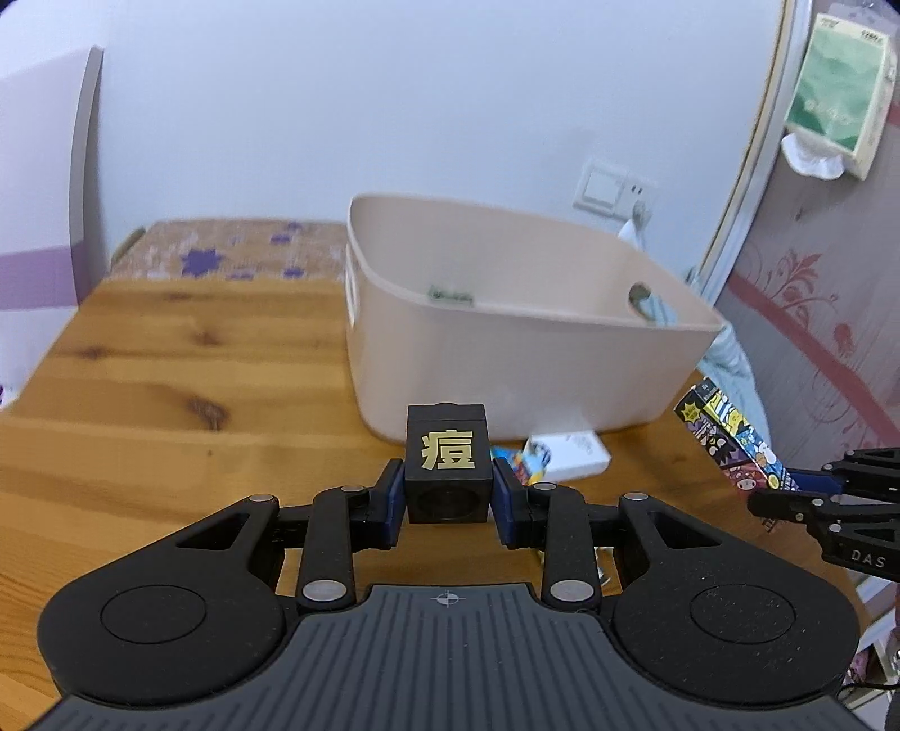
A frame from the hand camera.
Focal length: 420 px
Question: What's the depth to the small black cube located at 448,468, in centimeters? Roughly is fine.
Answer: 13cm

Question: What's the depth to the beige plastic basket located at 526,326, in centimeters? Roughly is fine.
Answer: 22cm

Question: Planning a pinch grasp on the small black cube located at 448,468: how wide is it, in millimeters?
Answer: 28mm

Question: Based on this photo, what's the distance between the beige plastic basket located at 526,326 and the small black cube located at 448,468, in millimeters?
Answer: 108mm

